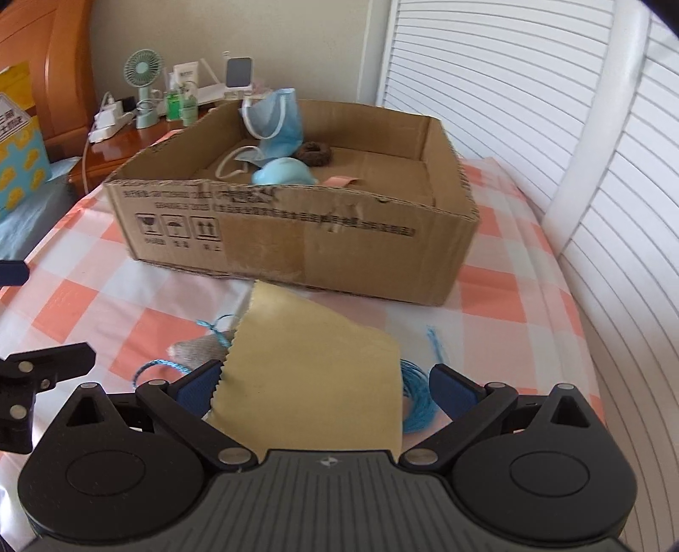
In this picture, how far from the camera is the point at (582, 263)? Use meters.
Approximately 0.278 meters.

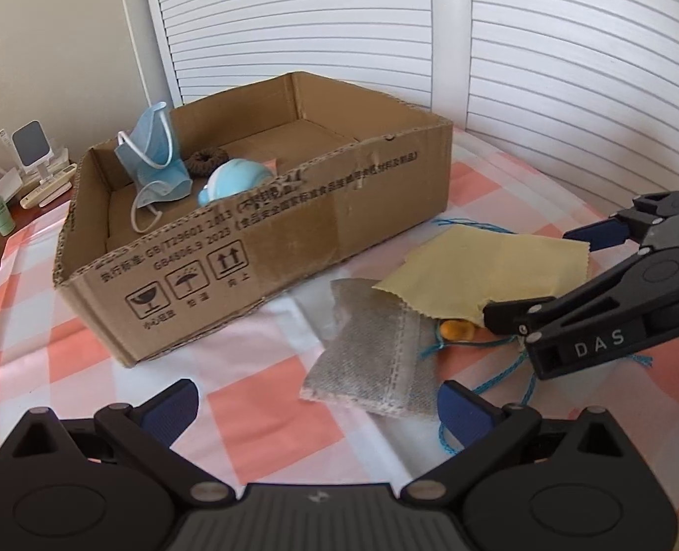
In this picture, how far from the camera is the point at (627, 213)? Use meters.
Approximately 0.179 meters.

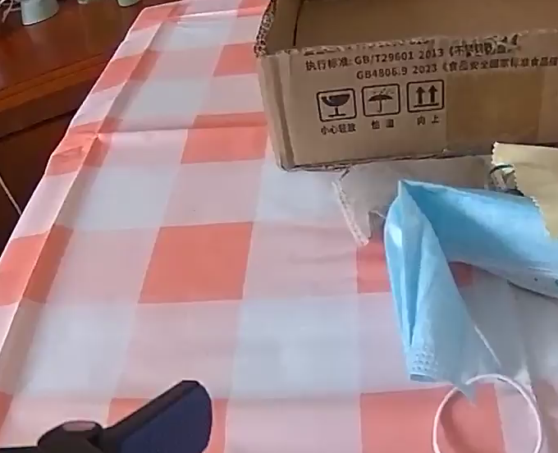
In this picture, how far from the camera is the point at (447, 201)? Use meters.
Approximately 0.249 meters.

